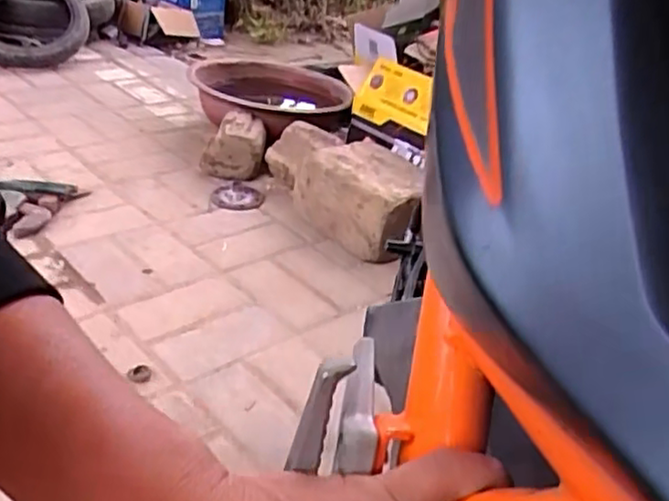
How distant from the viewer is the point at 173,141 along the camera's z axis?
1563mm

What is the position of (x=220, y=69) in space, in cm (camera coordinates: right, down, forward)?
(-28.3, -45.0, 170.9)

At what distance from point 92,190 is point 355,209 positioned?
1.704ft

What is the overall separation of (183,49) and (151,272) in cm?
130.2

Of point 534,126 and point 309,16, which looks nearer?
point 534,126

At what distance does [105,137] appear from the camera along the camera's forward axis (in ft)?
5.01

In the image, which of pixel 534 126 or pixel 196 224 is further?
pixel 196 224

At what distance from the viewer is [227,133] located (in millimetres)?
1400

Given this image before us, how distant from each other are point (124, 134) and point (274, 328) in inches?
29.07

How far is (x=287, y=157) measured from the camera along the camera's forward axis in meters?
1.41

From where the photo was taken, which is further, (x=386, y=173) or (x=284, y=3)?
(x=284, y=3)

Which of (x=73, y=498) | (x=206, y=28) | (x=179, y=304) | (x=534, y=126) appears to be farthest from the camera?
(x=206, y=28)

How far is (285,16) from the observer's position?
249.3 cm

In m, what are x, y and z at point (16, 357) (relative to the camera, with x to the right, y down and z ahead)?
(-0.117, 0.039, 0.253)

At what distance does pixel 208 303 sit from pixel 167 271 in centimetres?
10.5

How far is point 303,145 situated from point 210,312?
0.48 meters

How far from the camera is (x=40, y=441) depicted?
0.804ft

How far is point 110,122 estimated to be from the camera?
161.3cm

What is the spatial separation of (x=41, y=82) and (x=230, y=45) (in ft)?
2.45

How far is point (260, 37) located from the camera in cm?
242.2

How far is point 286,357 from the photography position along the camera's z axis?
101.3cm

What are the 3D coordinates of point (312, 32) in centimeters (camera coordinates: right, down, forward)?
(-8.3, -80.8, 255.1)

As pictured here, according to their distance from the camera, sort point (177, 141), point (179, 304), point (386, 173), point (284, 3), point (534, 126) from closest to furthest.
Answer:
point (534, 126), point (179, 304), point (386, 173), point (177, 141), point (284, 3)
